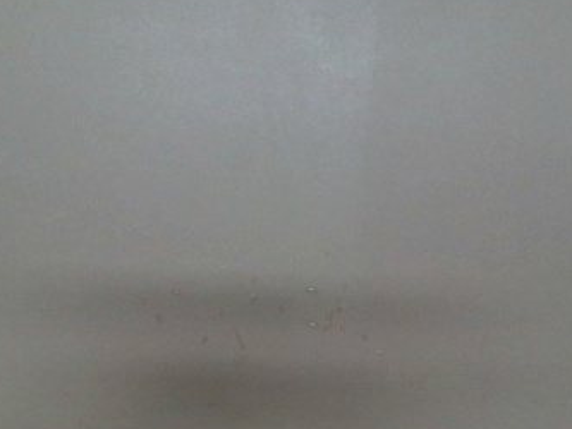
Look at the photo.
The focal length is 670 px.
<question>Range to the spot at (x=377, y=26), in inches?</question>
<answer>Around 20.8 inches.</answer>
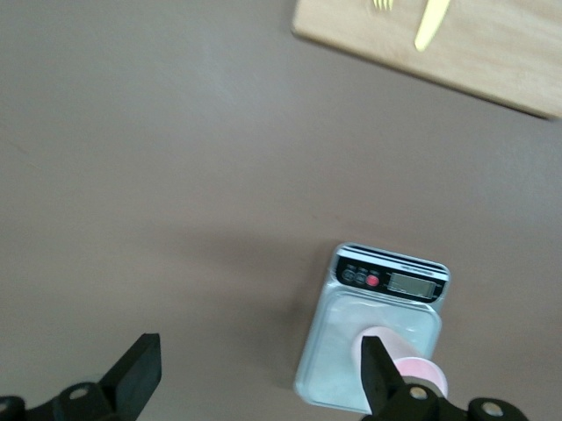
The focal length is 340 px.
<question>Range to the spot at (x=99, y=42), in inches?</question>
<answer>Around 13.5 inches.</answer>
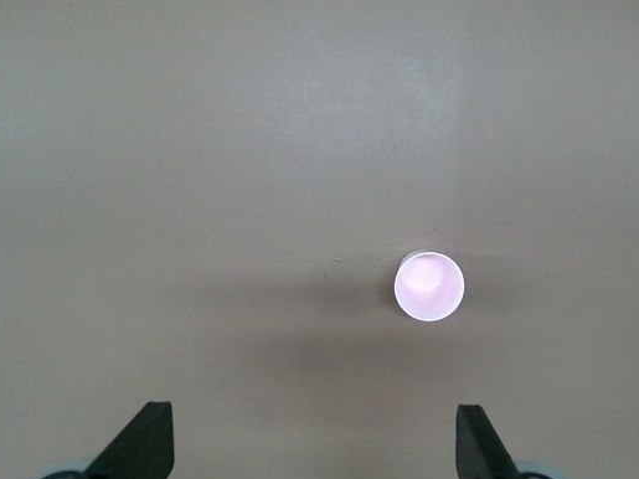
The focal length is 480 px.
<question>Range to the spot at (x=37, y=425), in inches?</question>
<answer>Around 26.5 inches.</answer>
